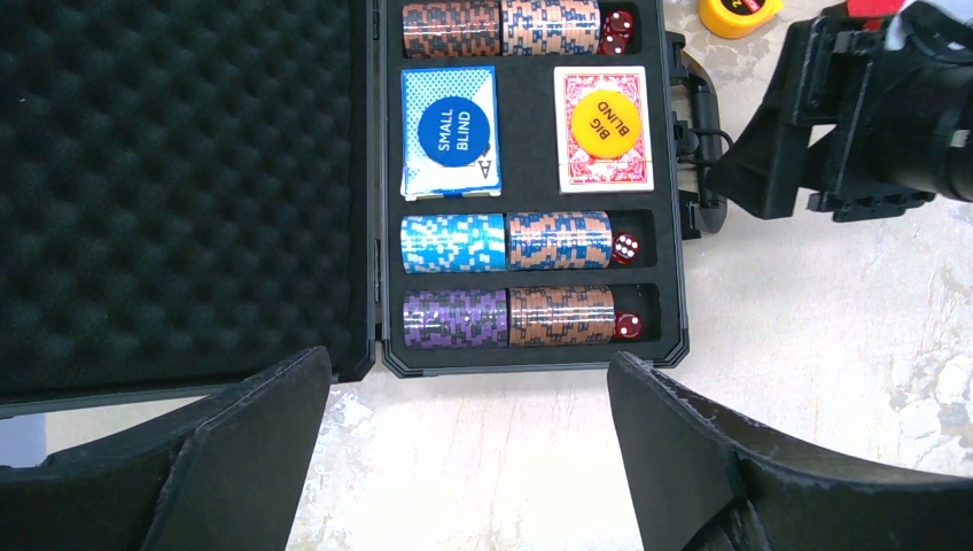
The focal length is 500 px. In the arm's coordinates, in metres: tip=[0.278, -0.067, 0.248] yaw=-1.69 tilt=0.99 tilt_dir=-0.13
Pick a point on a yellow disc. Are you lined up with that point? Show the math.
Yellow disc: pixel (606, 121)
Spot straight below the gripper: (474, 354)
Error right in the image: about 0.090 m
Error up in the image: about 0.160 m
Image right, in the arm's axes = (cos(yaw), sin(yaw)) = (cos(-1.69), sin(-1.69)) = (-0.119, -0.993)
Image up, in the arm's axes = (-sin(yaw), cos(yaw)) = (0.993, -0.119)
Move = error right * image right + error up * image up = 0.090 * (-0.119, -0.993) + 0.160 * (0.993, -0.119) = (0.148, -0.108) m
New position = tip + move = (0.278, -0.067) + (0.148, -0.108) = (0.426, -0.175) m
Length of the move = sqrt(0.148^2 + (-0.108)^2) = 0.183 m
Lined up (within 0.02 m)? 0.183 >= 0.02, so no
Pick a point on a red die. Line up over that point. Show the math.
Red die: pixel (627, 320)
Spot straight below the gripper: (474, 354)
Error right in the image: about 0.106 m
Error up in the image: about 0.024 m
Image right, in the arm's axes = (cos(yaw), sin(yaw)) = (cos(-1.69), sin(-1.69)) = (-0.119, -0.993)
Image up, in the arm's axes = (-sin(yaw), cos(yaw)) = (0.993, -0.119)
Move = error right * image right + error up * image up = 0.106 * (-0.119, -0.993) + 0.024 * (0.993, -0.119) = (0.011, -0.108) m
New position = tip + move = (0.278, -0.067) + (0.011, -0.108) = (0.289, -0.175) m
Length of the move = sqrt(0.011^2 + (-0.108)^2) = 0.109 m
Lined up before moving (within 0.02 m)? 0.109 >= 0.02, so no
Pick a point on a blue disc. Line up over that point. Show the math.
Blue disc: pixel (454, 125)
Spot straight below the gripper: (474, 354)
Error right in the image: about -0.014 m
Error up in the image: about 0.153 m
Image right, in the arm's axes = (cos(yaw), sin(yaw)) = (cos(-1.69), sin(-1.69)) = (-0.119, -0.993)
Image up, in the arm's axes = (-sin(yaw), cos(yaw)) = (0.993, -0.119)
Move = error right * image right + error up * image up = -0.014 * (-0.119, -0.993) + 0.153 * (0.993, -0.119) = (0.154, -0.004) m
New position = tip + move = (0.278, -0.067) + (0.154, -0.004) = (0.432, -0.071) m
Length of the move = sqrt(0.154^2 + (-0.004)^2) = 0.154 m
Lined up before moving (within 0.02 m)? 0.154 >= 0.02, so no
